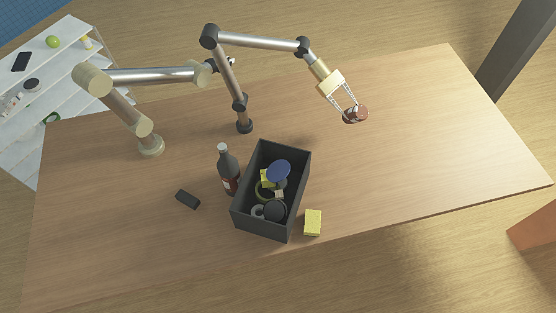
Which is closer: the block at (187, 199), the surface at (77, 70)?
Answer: surface at (77, 70)
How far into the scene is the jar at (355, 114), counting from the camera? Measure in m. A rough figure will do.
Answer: 1.3
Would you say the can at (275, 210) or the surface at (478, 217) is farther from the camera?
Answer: surface at (478, 217)
